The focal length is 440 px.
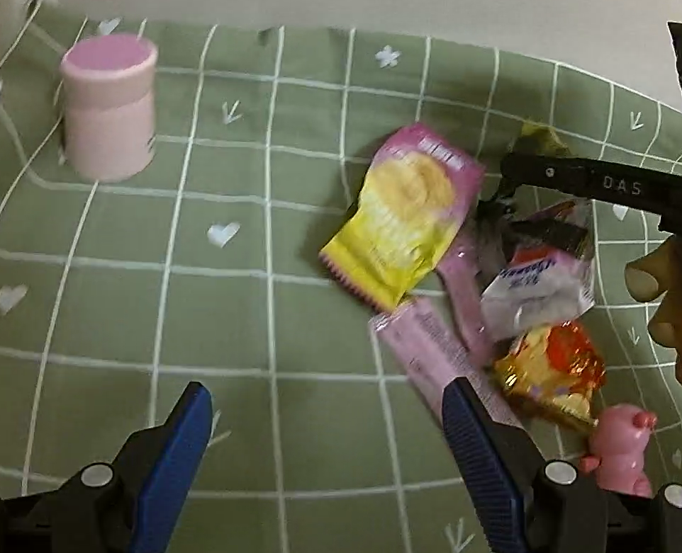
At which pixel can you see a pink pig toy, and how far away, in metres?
(618,448), 0.176 metres

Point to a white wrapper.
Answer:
(538, 285)

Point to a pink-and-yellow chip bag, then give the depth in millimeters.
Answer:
[402, 213], 235 millimeters

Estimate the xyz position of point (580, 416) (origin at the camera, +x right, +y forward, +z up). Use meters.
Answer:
(0.116, 0.179, -0.066)

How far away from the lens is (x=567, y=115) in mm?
268

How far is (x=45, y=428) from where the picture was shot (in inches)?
5.07

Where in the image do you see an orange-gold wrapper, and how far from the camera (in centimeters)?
(551, 374), 19.8 centimeters

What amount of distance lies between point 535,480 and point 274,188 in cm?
20.5

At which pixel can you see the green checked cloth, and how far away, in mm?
[44,328], 151 mm

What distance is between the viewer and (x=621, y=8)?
0.763 feet

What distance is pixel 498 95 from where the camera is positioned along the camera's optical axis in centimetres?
26.8

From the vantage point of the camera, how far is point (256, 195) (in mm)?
234

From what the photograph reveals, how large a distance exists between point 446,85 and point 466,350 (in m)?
0.174

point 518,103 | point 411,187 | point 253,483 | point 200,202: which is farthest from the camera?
point 518,103

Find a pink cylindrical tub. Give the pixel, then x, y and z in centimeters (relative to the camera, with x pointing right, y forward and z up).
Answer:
(108, 106), at (-11.1, 17.7, 8.3)

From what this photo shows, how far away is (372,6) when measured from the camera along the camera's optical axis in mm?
243

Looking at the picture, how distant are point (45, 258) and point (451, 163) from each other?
22.8 centimetres

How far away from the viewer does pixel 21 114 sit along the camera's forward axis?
0.165m

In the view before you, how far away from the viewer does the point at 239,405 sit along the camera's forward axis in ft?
0.532

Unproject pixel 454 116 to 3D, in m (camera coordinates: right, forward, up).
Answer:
(0.077, 0.277, 0.109)

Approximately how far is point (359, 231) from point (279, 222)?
0.045 metres

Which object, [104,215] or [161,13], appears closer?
[104,215]

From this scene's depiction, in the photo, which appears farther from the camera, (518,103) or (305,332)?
(518,103)
